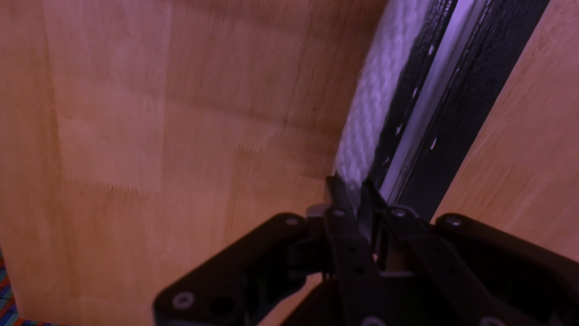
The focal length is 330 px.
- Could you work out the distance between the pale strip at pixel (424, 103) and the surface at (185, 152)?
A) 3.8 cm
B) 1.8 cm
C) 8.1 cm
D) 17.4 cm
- D)
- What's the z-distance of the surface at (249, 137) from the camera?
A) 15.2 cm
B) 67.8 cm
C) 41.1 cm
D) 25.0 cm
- D)
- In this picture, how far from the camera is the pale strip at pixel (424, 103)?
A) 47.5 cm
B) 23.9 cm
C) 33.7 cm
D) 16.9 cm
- D)
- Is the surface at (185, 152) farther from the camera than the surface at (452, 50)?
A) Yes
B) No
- A)
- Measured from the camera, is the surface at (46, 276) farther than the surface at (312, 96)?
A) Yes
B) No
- A)
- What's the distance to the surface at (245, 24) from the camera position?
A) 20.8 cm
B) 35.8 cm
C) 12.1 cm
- A)
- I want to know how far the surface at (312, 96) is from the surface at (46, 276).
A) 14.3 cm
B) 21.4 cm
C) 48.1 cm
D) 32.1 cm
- D)
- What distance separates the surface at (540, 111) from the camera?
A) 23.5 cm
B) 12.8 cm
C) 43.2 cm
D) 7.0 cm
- A)
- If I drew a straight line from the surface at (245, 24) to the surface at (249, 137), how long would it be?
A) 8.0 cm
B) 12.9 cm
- A)
